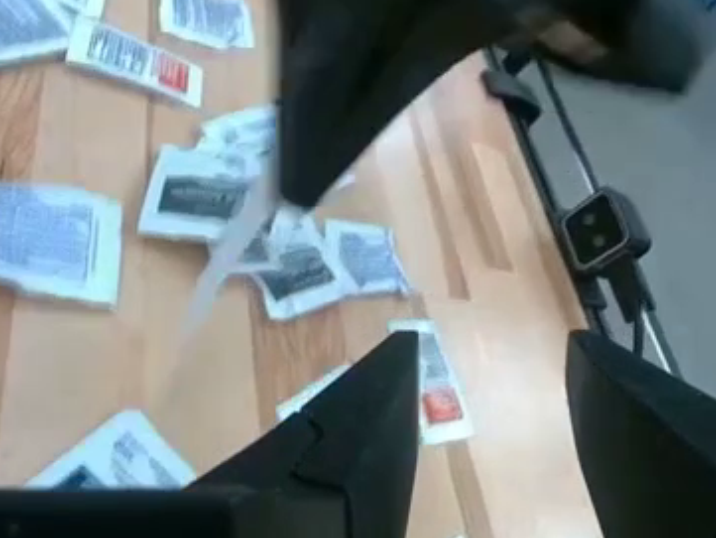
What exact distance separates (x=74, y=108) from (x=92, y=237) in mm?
69

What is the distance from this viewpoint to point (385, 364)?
0.298 ft

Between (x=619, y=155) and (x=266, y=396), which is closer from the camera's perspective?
(x=266, y=396)

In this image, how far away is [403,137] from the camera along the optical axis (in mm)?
414

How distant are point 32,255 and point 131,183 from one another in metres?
0.056

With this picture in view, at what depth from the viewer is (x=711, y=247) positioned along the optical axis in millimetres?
2455

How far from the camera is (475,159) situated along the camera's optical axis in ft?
1.454

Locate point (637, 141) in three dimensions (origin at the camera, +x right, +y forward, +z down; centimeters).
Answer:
(120.6, 262.8, -54.7)

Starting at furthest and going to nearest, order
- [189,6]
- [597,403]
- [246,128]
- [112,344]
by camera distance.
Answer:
[189,6] → [246,128] → [112,344] → [597,403]

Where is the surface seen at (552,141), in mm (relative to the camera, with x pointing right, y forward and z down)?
(709, 2258, -462)

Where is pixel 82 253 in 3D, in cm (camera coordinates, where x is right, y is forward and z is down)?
(-10.5, 26.3, -0.6)

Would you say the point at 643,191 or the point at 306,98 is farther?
the point at 643,191

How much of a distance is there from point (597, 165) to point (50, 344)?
2360 mm

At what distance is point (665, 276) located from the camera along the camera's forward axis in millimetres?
2144

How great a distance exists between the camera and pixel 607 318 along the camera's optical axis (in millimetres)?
414

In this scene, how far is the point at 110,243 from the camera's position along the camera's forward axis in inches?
10.67

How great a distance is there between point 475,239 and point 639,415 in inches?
12.83

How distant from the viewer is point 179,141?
0.321 m

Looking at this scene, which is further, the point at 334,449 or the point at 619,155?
the point at 619,155

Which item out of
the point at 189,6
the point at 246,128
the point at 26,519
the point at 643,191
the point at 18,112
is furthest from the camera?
the point at 643,191

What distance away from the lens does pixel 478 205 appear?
0.418m

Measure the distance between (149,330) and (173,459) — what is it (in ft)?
0.169

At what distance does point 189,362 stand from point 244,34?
0.706 ft
